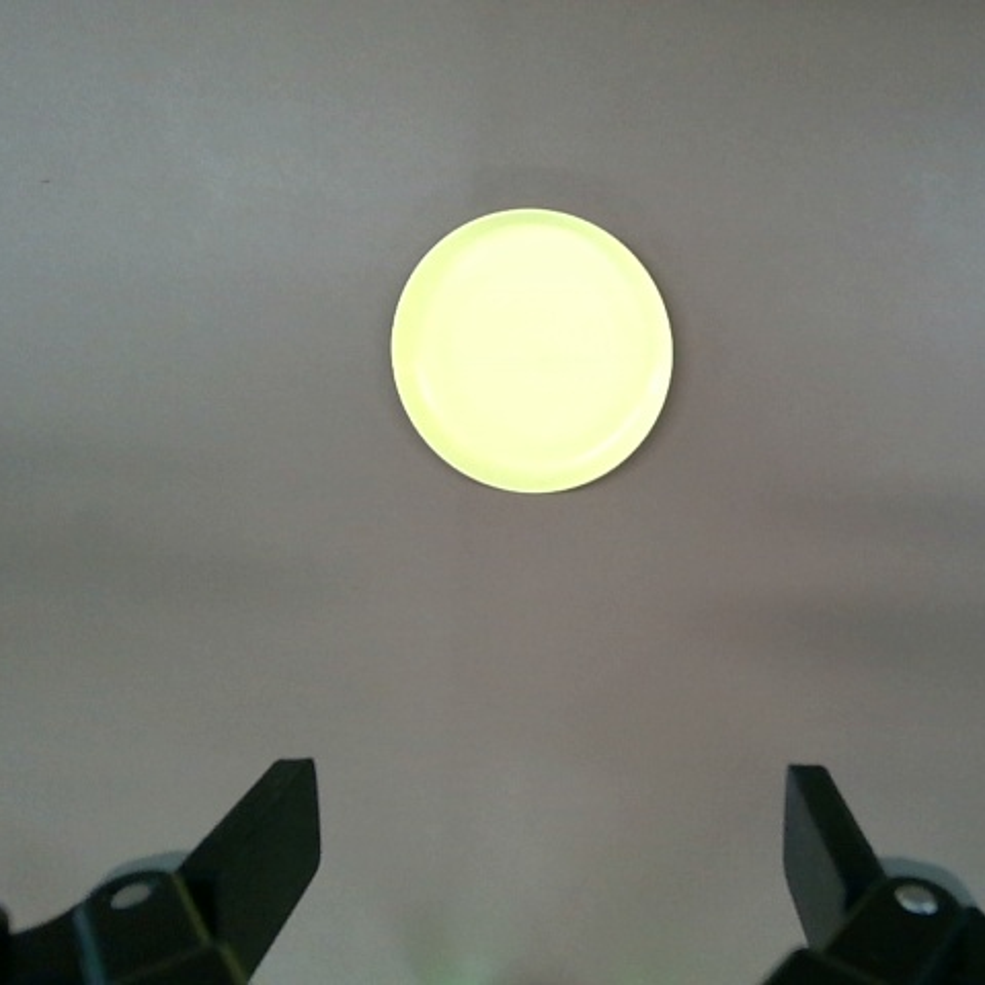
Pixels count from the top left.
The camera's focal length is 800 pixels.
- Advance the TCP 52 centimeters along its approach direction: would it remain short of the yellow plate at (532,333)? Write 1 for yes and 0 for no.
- 0
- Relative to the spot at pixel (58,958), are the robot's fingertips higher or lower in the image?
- higher
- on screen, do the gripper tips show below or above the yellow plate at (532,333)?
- below
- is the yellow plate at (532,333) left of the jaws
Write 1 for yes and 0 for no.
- 1
